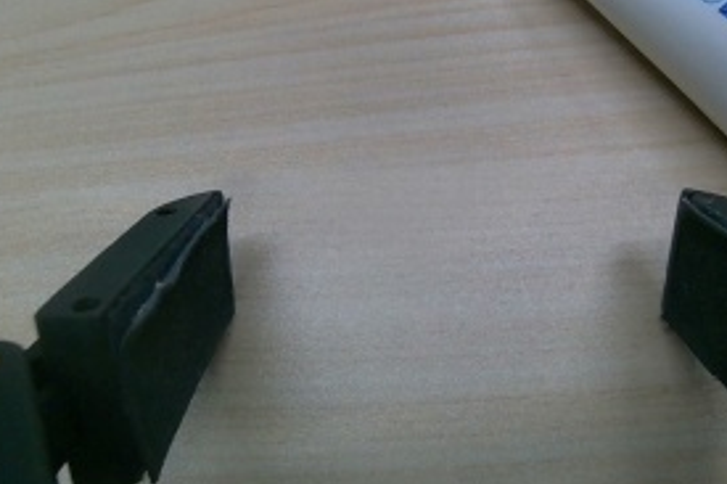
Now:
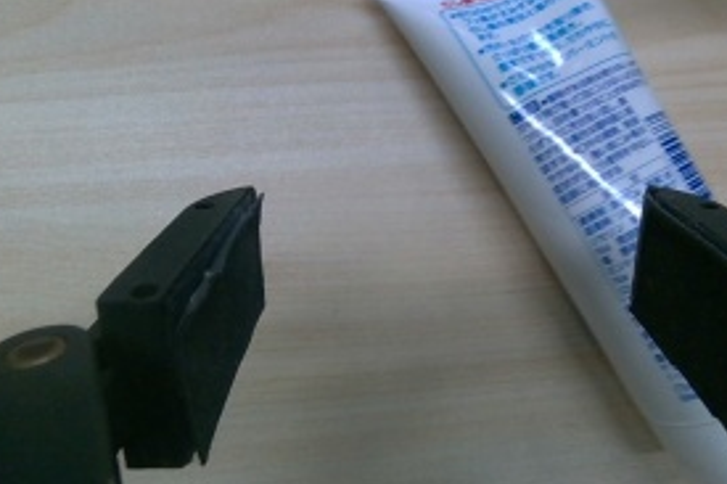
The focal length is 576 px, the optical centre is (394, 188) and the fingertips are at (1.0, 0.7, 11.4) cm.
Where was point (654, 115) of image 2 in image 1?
out of view
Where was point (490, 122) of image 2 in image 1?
[689, 26]
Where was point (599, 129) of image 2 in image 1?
out of view
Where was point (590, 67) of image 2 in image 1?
out of view
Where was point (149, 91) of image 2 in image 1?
[262, 53]
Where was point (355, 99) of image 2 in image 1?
[500, 48]
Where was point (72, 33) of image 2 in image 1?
[183, 5]
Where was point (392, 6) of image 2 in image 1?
out of view
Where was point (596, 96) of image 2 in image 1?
out of view
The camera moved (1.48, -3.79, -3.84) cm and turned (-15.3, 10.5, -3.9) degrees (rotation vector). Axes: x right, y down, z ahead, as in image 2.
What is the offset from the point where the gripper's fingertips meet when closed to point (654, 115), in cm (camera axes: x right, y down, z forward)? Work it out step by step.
Match in image 1: out of view, so can't triangulate
Estimated depth ~ 13.8 cm
Right of the camera = (x - centre x) * depth / focal length = (654 - 394) * 13.8 / 576 = 6.2 cm
Down from the camera = (y - centre y) * depth / focal length = (115 - 188) * 13.8 / 576 = -1.7 cm
Offset = (right, down, depth) - fingertips = (6.2, -1.7, 13.8) - (1.0, 0.7, 11.4) = (5.2, -2.4, 2.4) cm
Between the fingers? no
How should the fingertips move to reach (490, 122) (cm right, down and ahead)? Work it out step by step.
Match in image 1: (689, 26)
Lens distortion: small
With the camera's turn undone = (689, 26) rotated by (15.3, -10.5, 3.9) degrees = (605, -118)
Shift in y = -118 - 122 = -240 px
Pixels from centre = -118 - 188 = -306 px
Depth = (focal length * move down - pixels from centre * move ahead) / shift = (576 * (-3.79) - (-306) * (-3.84)) / (-240) = (-2183.04 - 1175.04) / (-240) = -3358.08 / (-240) = 14.0 cm
Right of the camera = (x - centre x) * depth / focal length = (490 - 394) * 14.0 / 576 = 2.3 cm
Down from the camera = (y - centre y) * depth / focal length = (122 - 188) * 14.0 / 576 = -1.6 cm
Offset = (right, down, depth) - fingertips = (2.3, -1.6, 14.0) - (1.0, 0.7, 11.4) = (1.3, -2.3, 2.6) cm
Between the fingers? no
